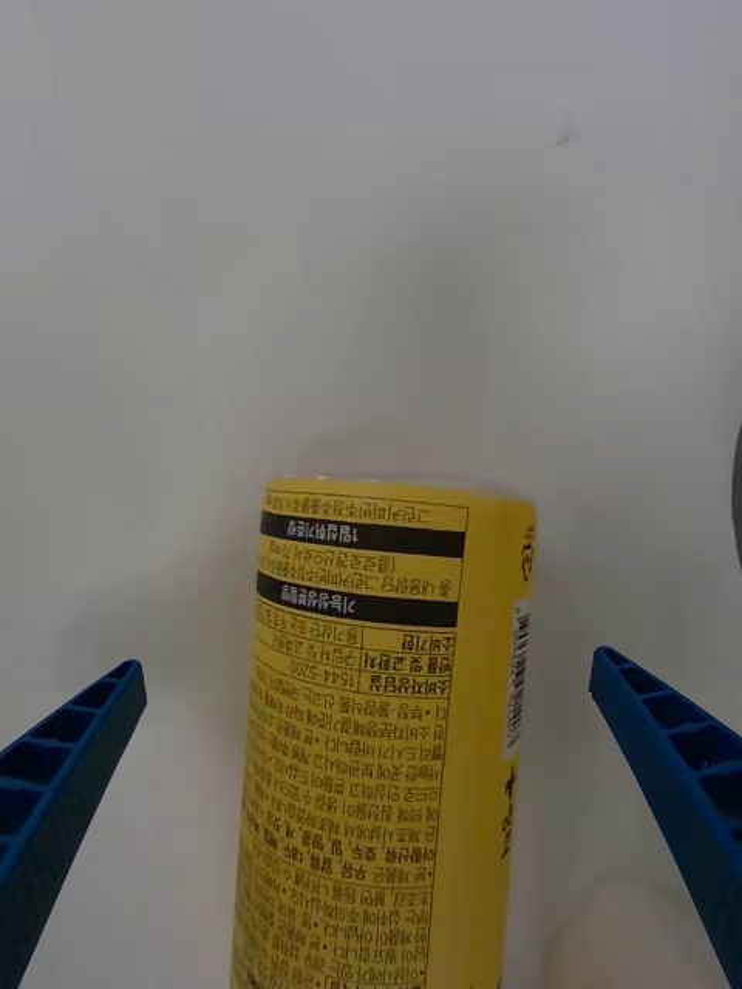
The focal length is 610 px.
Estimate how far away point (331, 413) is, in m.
0.176
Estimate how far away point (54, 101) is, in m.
0.165
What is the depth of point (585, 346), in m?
0.187
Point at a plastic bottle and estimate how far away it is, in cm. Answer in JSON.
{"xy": [388, 742], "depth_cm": 11.3}
